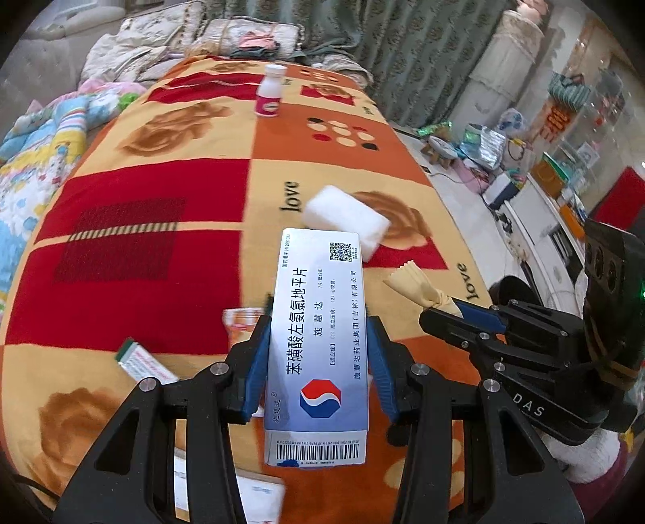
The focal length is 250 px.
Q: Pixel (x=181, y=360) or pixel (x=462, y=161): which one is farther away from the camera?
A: That would be pixel (x=462, y=161).
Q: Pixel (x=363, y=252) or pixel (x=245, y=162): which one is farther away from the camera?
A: That would be pixel (x=245, y=162).
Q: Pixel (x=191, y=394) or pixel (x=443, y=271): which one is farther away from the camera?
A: That would be pixel (x=443, y=271).
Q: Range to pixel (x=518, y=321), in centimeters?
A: I'd say 13cm.
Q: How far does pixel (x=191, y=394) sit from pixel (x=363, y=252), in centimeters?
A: ~22cm
